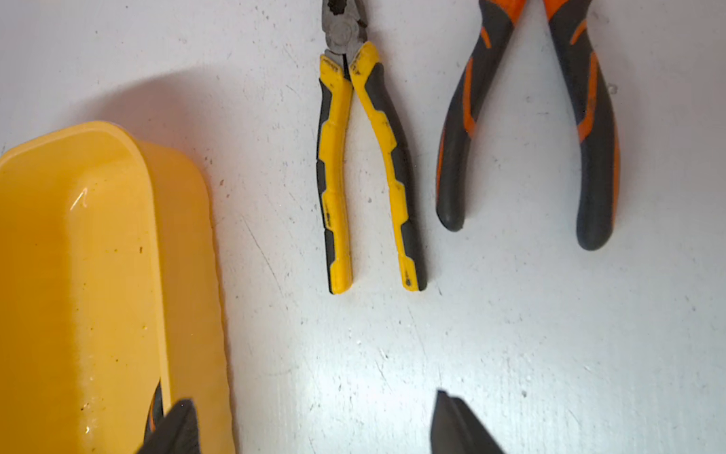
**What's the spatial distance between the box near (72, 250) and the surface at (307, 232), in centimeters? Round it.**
It's about 21 cm.

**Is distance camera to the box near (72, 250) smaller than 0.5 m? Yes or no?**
yes

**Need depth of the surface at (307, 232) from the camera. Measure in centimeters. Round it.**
It's 27 cm away.

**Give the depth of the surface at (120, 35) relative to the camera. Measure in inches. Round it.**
Depth: 13 in.

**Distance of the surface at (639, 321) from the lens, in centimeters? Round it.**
That's 22 cm.

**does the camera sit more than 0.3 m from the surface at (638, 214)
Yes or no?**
no

